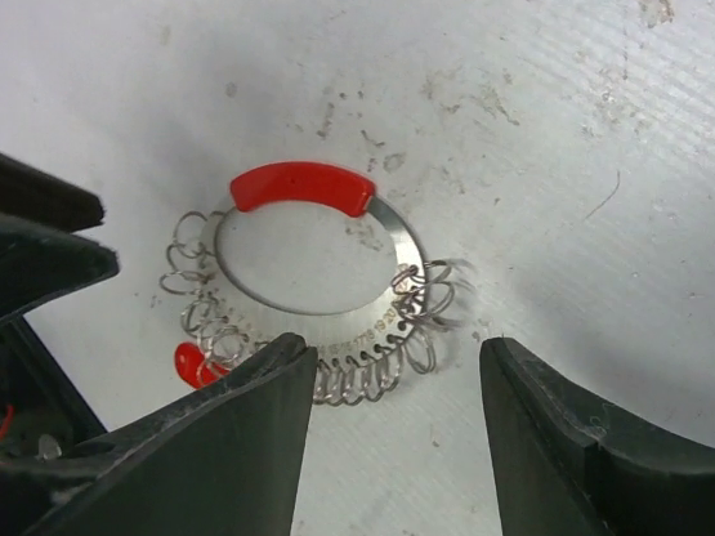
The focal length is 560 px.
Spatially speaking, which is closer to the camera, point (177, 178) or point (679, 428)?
point (679, 428)

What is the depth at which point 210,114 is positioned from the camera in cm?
28.5

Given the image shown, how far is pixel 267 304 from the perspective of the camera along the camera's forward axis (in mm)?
275

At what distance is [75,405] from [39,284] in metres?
0.21

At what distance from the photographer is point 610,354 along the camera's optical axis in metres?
0.18

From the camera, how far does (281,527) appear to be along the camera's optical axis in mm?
115

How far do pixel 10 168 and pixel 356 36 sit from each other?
146 mm

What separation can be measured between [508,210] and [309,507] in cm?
17.4

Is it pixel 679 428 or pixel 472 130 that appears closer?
pixel 679 428

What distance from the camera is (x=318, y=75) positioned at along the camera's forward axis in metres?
0.24

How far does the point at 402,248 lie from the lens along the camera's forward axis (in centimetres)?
22.5

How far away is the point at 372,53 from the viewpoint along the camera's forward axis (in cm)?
22.5

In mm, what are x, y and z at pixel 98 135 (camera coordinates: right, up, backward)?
(-152, 78, -344)

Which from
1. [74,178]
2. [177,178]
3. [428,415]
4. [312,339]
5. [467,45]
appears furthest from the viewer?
[74,178]

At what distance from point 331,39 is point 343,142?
0.04 meters

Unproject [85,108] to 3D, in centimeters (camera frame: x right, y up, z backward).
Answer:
(-16.2, 9.5, -34.9)

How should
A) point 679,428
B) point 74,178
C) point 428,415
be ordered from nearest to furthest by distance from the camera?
1. point 679,428
2. point 428,415
3. point 74,178

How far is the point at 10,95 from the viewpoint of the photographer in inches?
15.78

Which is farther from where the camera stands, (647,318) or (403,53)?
(403,53)

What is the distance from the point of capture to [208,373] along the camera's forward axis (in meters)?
0.30

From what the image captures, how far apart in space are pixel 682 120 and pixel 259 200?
0.18 metres

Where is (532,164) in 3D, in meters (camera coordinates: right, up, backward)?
(0.061, 0.036, -0.191)

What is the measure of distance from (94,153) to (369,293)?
0.693 feet
